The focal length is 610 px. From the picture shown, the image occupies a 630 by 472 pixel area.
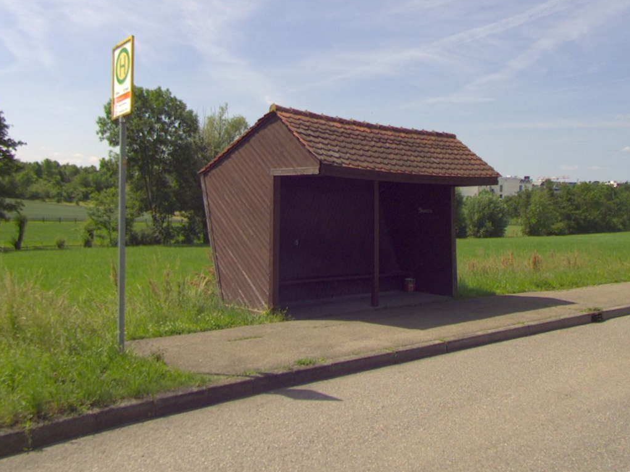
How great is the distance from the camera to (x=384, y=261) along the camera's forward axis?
42.8 ft

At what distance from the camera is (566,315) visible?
32.2 feet

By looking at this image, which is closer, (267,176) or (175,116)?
(267,176)

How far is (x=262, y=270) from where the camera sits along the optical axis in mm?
9371

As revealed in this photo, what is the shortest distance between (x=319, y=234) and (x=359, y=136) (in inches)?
108

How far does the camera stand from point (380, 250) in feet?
43.0

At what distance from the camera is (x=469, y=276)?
16032 mm

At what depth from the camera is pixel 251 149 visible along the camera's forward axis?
9.62m

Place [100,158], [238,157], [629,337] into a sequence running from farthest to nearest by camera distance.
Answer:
[100,158]
[238,157]
[629,337]

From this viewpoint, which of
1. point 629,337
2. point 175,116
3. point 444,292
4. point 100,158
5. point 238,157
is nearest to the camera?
point 629,337

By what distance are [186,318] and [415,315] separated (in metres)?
3.52

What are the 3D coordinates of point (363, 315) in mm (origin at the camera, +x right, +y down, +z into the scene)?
(735, 1175, 9489)

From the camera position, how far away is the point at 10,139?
214 ft

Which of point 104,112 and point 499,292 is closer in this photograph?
point 499,292

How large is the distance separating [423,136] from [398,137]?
88 centimetres

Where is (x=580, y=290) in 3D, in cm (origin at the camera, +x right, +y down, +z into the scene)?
(567, 113, 1346)

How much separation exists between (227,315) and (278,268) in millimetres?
1024

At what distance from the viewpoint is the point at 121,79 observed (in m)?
5.77

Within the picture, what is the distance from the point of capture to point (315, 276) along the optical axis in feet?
37.5

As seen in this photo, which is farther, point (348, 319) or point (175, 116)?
point (175, 116)

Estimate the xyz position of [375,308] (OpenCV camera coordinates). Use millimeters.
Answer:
(1024, 1192, 10477)

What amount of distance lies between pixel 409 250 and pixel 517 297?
7.65 ft

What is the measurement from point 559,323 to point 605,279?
800 cm
